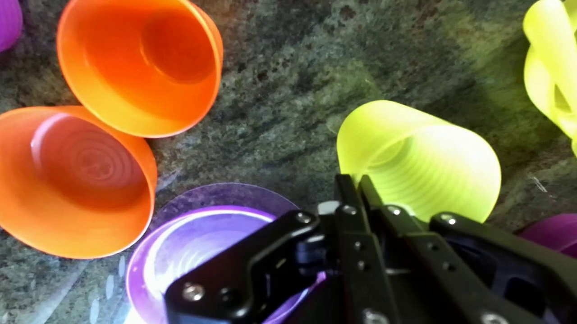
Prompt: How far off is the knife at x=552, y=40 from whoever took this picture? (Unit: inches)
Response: About 7.7in.

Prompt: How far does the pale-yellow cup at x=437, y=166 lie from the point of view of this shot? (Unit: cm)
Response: About 20.2cm.

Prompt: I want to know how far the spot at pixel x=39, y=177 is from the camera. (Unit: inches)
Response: Depth: 10.5in.

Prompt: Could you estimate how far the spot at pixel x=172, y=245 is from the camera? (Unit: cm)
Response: That's 31.1cm.

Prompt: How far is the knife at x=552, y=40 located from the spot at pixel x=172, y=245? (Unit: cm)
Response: Looks like 32.7cm.

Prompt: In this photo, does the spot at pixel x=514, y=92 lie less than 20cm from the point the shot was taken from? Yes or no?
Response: no

